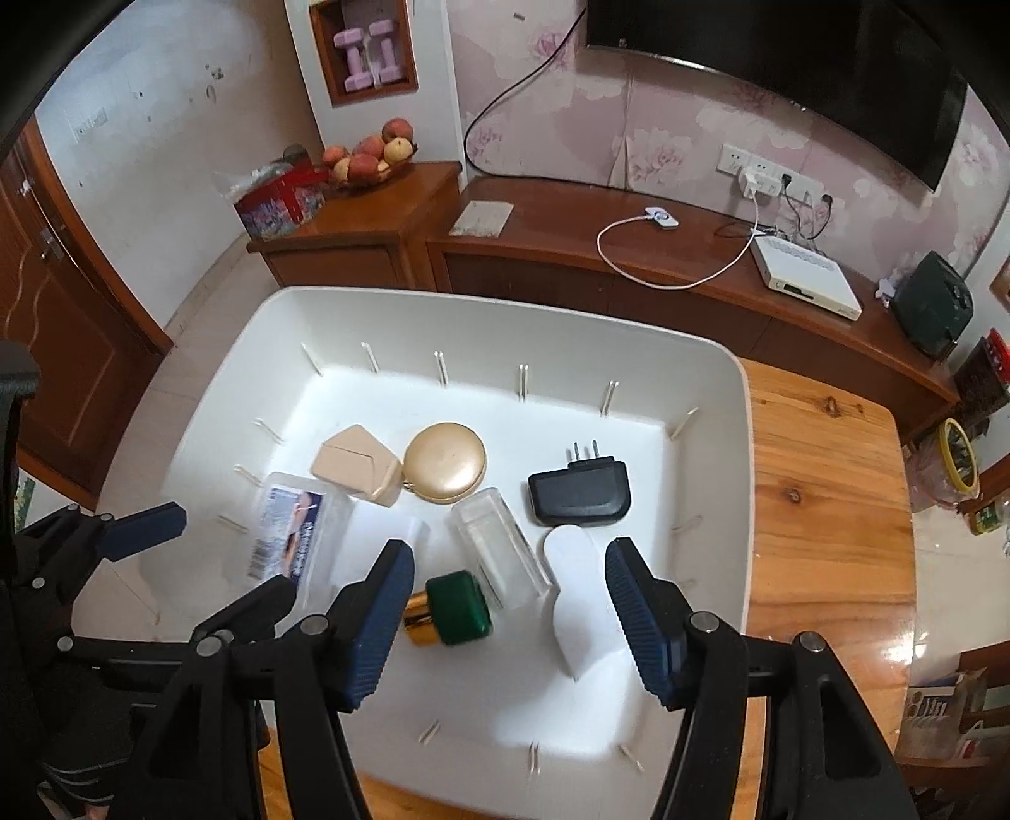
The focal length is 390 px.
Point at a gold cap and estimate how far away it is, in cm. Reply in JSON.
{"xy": [420, 620], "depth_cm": 18.0}
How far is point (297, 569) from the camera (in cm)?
19.2
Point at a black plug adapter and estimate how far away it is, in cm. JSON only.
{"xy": [580, 492], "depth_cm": 21.8}
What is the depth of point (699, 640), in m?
0.07
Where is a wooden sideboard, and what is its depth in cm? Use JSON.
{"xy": [631, 251], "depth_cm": 78.4}
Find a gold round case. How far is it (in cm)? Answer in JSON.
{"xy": [445, 462], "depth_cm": 23.6}
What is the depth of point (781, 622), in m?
0.20
